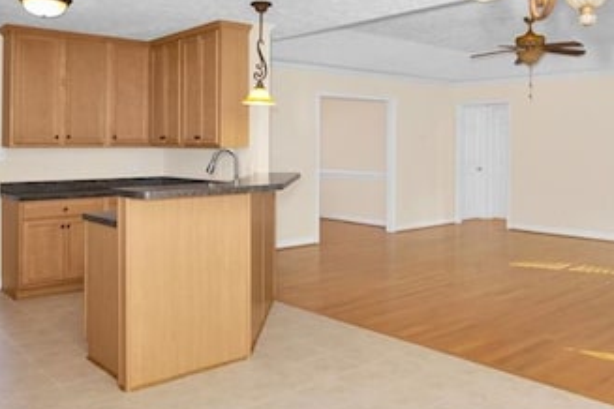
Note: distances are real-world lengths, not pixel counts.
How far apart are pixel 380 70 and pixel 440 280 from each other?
356 centimetres

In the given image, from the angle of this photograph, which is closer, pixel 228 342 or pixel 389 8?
pixel 228 342

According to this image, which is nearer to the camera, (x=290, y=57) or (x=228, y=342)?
(x=228, y=342)

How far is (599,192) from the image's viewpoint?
8.22 meters

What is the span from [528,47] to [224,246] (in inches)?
124

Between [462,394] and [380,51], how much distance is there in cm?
507

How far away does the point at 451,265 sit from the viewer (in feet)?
21.6

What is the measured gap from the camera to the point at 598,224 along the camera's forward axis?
8285 millimetres

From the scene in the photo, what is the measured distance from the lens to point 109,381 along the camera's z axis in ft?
11.1

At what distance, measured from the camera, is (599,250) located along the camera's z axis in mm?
7490

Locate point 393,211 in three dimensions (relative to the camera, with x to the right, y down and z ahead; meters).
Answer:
(1.29, 0.07, 8.98)

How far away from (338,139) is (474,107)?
2.38 metres

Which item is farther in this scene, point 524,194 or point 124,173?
point 524,194

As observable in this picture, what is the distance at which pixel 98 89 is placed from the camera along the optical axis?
5.62 metres

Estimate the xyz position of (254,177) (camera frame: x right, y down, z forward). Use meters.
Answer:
(-0.42, -0.23, 4.76)

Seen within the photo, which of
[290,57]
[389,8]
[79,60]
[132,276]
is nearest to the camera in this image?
[132,276]

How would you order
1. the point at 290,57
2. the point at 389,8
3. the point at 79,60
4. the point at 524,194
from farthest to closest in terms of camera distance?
the point at 524,194
the point at 290,57
the point at 79,60
the point at 389,8

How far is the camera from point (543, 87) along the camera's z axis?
342 inches

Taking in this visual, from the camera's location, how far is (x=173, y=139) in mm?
5561

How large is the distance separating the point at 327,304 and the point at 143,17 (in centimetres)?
282

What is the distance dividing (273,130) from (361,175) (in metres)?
2.85

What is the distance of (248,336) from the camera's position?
3.75 metres

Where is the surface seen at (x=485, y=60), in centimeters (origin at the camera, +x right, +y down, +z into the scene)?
(252, -204, 825)
